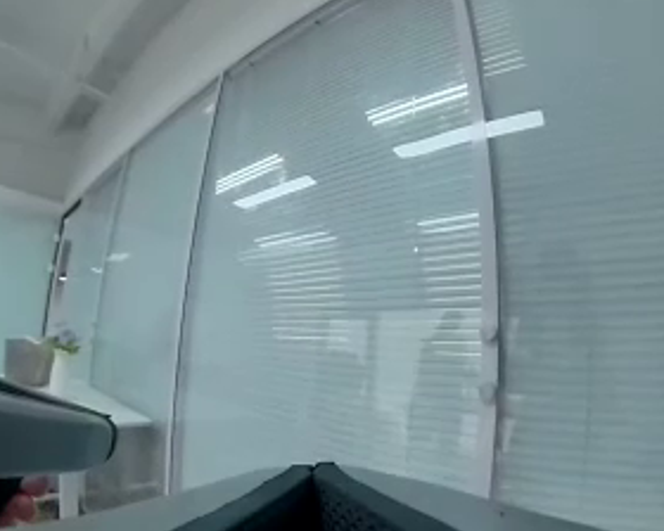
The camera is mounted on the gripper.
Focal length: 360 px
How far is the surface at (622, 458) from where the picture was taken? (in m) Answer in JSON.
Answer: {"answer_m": 0.426}
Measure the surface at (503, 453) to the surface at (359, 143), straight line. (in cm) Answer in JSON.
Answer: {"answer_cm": 78.8}
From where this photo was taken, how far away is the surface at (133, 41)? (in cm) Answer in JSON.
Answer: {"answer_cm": 249.8}
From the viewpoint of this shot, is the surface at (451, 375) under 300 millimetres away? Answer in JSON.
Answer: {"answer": false}
